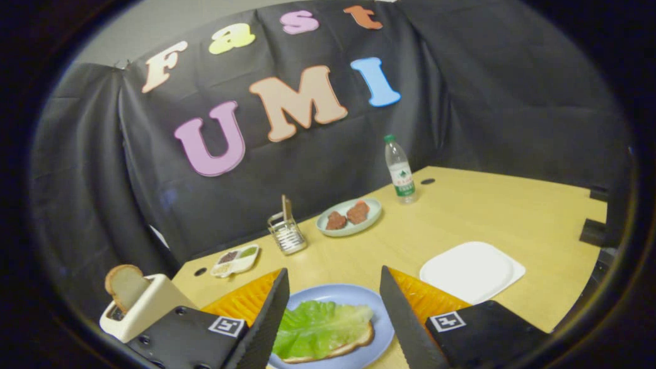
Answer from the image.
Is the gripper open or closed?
The gripper is open.
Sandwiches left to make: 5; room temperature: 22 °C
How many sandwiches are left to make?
There are 5 sandwiches left to make.
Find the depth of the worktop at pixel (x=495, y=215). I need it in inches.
13.8 in
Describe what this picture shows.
A gripper is over a wooden table with lettuce on bread on a blue plate, a toaster, a grater, a dish of brown patties, a bottle and a white plate, in front of a black cloth with colourful letters reading "Fast UMI".
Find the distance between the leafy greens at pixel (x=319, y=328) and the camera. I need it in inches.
8.3 in
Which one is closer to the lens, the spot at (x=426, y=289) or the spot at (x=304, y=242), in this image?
The spot at (x=426, y=289)
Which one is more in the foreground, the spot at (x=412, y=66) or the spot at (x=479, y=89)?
The spot at (x=479, y=89)
